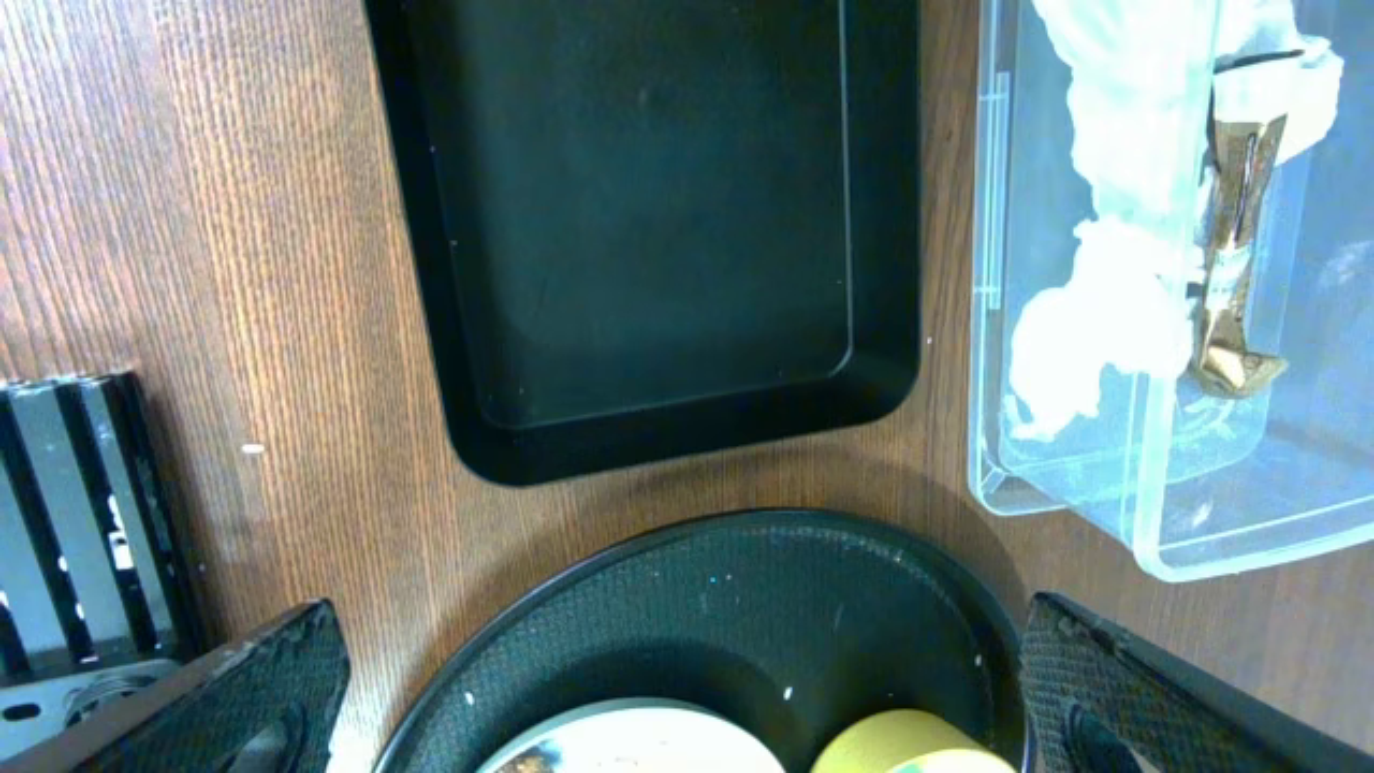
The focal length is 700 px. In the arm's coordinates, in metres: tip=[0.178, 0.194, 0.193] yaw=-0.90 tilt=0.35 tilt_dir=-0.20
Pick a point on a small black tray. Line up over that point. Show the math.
Small black tray: pixel (660, 149)
Going straight down, the gripper lands at: (556, 357)
Gap right in the picture ≈ 0.043 m
Gap up in the picture ≈ 0.083 m
Picture right, in the arm's axes = (cos(yaw), sin(yaw)) = (cos(-0.90), sin(-0.90)) = (0.622, -0.783)
Picture up, in the arm's axes = (-sin(yaw), cos(yaw)) = (0.783, 0.622)
Move = gap right · picture right + gap up · picture up = 0.043 · (0.622, -0.783) + 0.083 · (0.783, 0.622) = (0.092, 0.018) m
New position = tip + move = (0.178, 0.194) + (0.092, 0.018) = (0.270, 0.212) m
Length of the move = √(0.092² + 0.018²) = 0.094 m
Lined up to begin with (within 0.02 m)? 0.094 ≥ 0.02, so no
